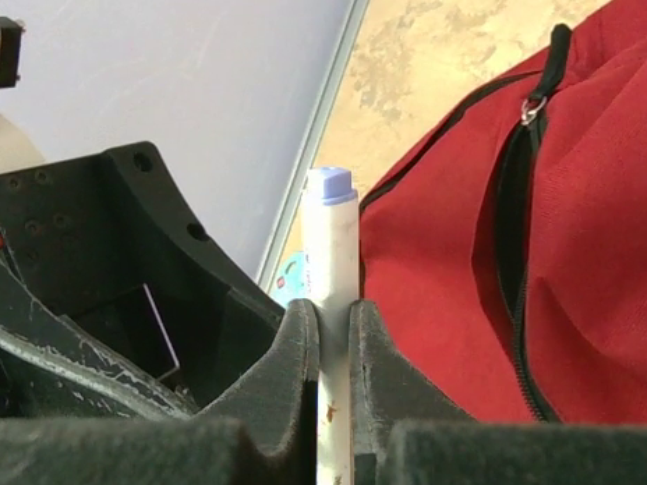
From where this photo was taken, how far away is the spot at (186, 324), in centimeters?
about 20.6 centimeters
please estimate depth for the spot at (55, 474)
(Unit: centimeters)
about 3.3 centimeters
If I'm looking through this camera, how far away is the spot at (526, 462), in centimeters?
about 3.2 centimeters
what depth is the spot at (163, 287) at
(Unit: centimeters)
about 20.8 centimeters
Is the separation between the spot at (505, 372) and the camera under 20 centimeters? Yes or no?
no
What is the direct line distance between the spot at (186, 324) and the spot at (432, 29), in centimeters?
about 42.1 centimeters
